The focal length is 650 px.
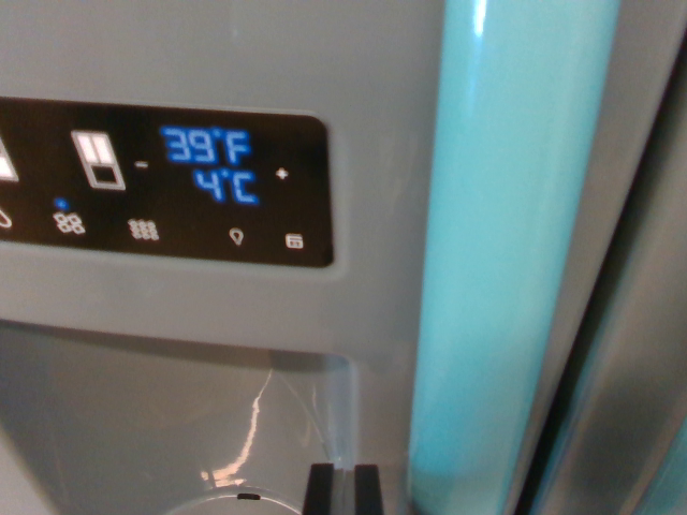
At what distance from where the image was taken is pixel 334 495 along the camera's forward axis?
0.413 feet

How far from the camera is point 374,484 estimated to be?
0.427ft
